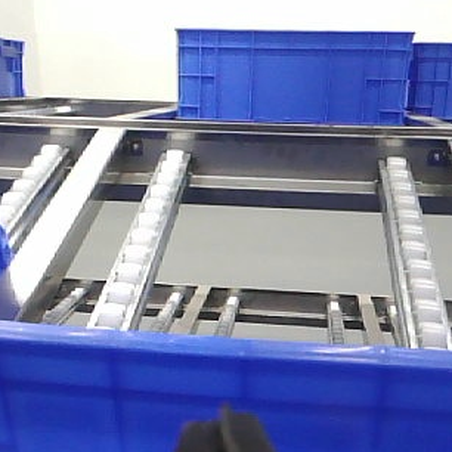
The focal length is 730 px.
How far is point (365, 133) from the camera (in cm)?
101.6
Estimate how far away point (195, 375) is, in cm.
37.7
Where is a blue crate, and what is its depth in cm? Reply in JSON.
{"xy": [238, 76], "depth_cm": 137.4}
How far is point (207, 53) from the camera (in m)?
1.368
